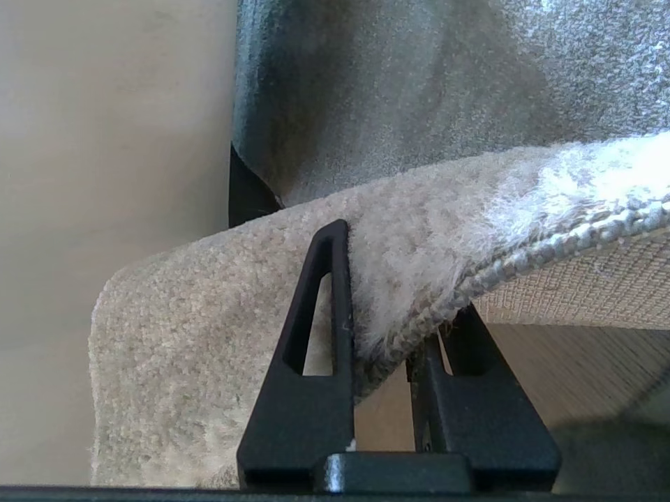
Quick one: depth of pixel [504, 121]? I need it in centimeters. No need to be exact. 29 cm, roughly.
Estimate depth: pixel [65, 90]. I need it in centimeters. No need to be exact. About 21 cm from the camera.
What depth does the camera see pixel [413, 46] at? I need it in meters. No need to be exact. It's roughly 0.32 m from the lens.
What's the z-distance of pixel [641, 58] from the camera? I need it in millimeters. I'd estimate 215 mm.
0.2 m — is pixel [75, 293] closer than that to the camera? No.
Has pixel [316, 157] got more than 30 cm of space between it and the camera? Yes.
